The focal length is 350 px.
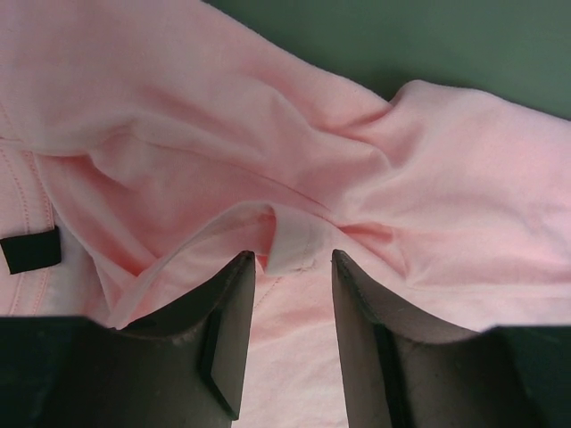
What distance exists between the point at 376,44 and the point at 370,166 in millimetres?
59

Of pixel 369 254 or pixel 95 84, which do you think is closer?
pixel 95 84

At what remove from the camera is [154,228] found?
0.152m

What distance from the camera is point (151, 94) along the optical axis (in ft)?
0.401

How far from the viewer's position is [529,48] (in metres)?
0.184

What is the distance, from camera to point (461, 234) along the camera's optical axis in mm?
202

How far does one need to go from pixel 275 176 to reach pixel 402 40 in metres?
0.089

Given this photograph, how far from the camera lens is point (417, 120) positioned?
15.0 centimetres

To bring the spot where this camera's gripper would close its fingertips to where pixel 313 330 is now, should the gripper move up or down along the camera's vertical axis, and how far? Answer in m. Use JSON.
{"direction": "down", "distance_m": 0.050}

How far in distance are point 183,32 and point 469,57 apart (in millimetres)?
141

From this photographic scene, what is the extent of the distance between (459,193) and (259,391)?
16.9 cm

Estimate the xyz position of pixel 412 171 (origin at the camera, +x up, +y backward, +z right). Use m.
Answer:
(0.021, -0.170, 0.060)

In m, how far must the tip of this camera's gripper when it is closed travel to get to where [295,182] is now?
0.034

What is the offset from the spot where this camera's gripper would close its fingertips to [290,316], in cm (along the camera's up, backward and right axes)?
(-3.6, -4.1, -0.1)

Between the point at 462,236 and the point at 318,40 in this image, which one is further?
the point at 462,236

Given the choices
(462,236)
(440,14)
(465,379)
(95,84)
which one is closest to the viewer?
(465,379)

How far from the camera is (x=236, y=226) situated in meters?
0.155

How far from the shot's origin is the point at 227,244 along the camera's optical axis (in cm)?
15.9

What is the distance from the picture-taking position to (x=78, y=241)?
0.152m

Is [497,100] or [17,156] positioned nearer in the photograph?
[17,156]

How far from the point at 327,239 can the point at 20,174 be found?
128 mm

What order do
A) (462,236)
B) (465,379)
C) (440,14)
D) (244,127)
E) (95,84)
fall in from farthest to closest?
(462,236)
(440,14)
(244,127)
(95,84)
(465,379)

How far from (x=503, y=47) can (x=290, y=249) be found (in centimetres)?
15.3

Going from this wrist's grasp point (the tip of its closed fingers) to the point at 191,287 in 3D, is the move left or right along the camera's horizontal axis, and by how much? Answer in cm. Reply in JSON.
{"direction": "left", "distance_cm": 4.8}

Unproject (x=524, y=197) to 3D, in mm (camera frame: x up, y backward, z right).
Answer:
(11, -214, 145)

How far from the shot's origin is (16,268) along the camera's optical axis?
14.5cm

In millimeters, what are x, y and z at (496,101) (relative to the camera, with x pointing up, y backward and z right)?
(60, -182, 109)
